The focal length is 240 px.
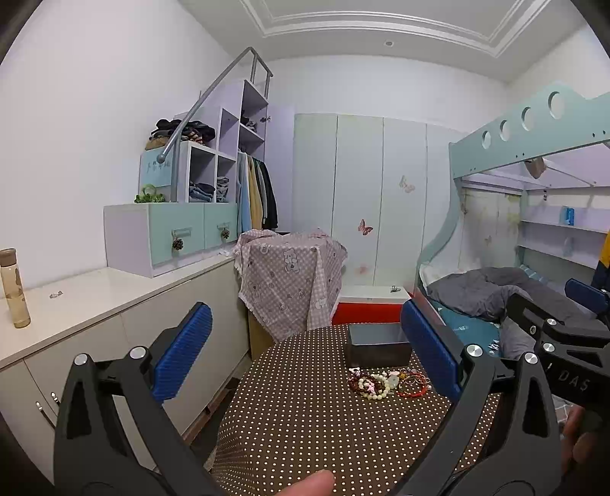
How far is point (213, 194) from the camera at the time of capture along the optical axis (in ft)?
3.917

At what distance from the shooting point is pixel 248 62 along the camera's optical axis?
5.928 feet

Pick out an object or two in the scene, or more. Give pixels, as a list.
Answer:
- bottle [15,293]
- white cabinet counter [95,293]

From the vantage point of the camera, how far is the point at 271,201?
178.1 centimetres

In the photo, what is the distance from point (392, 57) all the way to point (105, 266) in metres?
2.715

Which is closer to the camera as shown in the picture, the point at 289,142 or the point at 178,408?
the point at 178,408

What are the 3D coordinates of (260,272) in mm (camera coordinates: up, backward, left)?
(-208, -1309, 259)

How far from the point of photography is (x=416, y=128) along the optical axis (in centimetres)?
171.9

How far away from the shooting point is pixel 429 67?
5.271 feet

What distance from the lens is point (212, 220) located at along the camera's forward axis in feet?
3.871

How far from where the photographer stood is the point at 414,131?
172.6 cm

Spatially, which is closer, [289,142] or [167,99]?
[167,99]

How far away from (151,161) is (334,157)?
1.393 m

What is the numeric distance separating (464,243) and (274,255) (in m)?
1.629

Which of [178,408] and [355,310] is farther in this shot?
[355,310]

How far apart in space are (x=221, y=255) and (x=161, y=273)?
1.378 feet

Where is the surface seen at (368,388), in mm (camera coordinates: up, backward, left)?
(-293, -375, -119)

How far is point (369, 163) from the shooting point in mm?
1830
